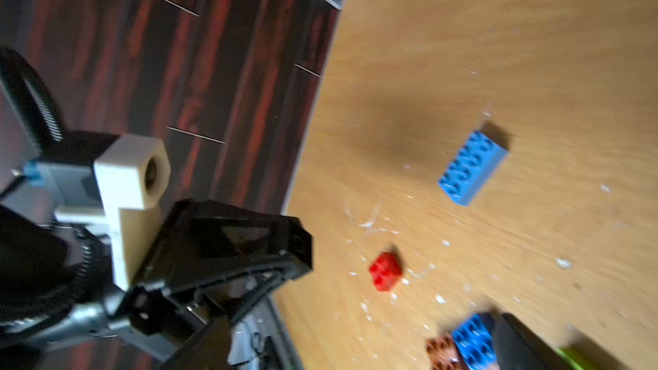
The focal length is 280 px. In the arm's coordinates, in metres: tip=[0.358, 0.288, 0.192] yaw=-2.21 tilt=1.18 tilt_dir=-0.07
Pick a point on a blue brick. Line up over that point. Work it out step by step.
Blue brick: at (477, 160)
Where the gripper would land: (564, 320)
Gap right in the picture ≈ -0.028 m
Gap up in the picture ≈ 0.121 m
Picture right, in the arm's axes = (cos(yaw), sin(yaw)) = (cos(-2.21), sin(-2.21)) = (-0.597, -0.803)
Picture up, in the arm's axes = (-sin(yaw), cos(yaw)) = (0.803, -0.597)
Move = gap right × picture right + gap up × picture up = -0.028 × (-0.597, -0.803) + 0.121 × (0.803, -0.597) = (0.114, -0.050) m
New position = tip + move = (0.358, 0.288) + (0.114, -0.050) = (0.472, 0.238) m
Distance to move = √(0.114² + (-0.050)²) = 0.124 m
Lined up before the move (within 0.02 m)? 0.124 ≥ 0.02, so no
